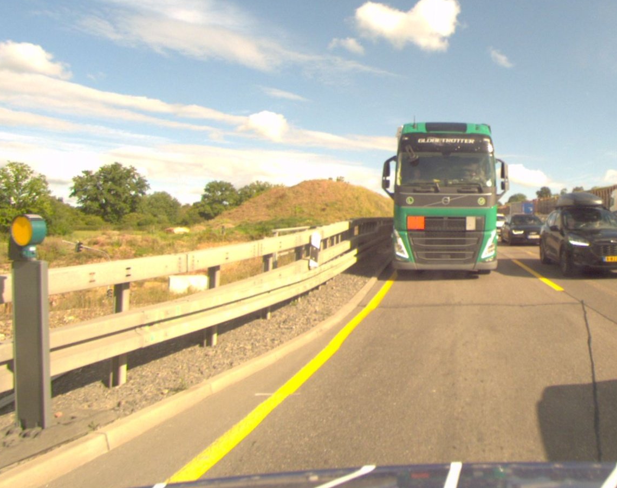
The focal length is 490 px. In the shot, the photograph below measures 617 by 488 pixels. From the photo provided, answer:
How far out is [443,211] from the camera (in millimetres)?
10486

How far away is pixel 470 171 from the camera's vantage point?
12.1m

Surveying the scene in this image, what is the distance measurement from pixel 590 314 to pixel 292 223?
75.4m

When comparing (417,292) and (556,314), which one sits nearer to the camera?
(556,314)

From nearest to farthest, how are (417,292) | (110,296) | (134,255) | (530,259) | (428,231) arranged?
(110,296)
(417,292)
(428,231)
(530,259)
(134,255)

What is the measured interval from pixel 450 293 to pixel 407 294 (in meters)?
0.90

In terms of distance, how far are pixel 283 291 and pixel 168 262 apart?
230ft

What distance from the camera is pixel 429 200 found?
10.6 meters

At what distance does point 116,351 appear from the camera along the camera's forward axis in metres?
4.60

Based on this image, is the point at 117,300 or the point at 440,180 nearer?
the point at 117,300

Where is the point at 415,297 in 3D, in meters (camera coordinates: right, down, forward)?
(2.18, 1.09, 9.73)

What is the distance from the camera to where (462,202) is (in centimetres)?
1040

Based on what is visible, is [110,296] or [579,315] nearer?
[110,296]

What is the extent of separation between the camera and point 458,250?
11139 mm

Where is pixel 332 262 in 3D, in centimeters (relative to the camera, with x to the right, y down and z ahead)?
(60, 37, 1019)

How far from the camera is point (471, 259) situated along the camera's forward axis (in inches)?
411

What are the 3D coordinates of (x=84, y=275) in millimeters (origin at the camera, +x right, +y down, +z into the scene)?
(-25367, 3597, 71955)

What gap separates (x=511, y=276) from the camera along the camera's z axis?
11821 mm

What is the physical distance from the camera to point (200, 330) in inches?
219

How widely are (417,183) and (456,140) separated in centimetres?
170

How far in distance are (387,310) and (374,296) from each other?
1363 millimetres

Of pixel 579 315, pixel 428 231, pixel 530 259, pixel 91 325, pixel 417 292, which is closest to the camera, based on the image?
pixel 579 315

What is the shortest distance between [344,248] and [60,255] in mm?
72215
